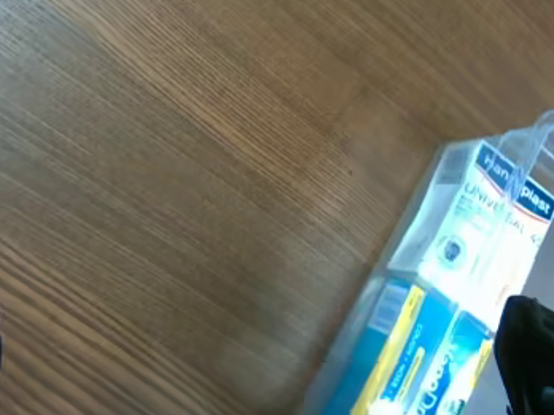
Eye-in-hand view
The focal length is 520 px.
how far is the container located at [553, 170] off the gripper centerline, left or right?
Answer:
Best guess: 9.9 inches right.
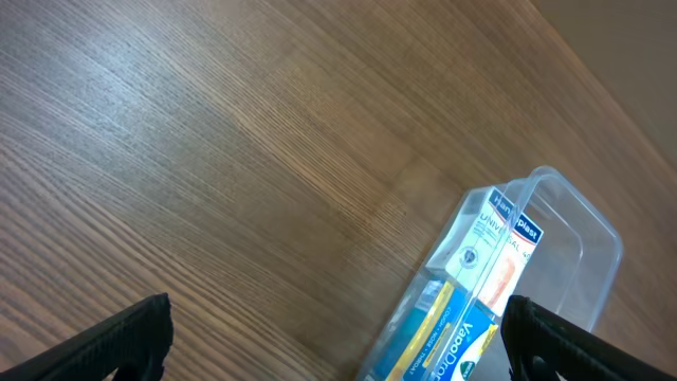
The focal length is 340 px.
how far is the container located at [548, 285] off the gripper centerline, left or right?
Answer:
Best guess: 10.2 inches right.
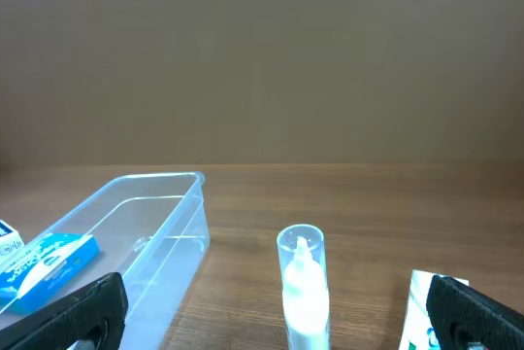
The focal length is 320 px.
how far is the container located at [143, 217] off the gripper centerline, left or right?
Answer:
Best guess: 7.7 inches left.
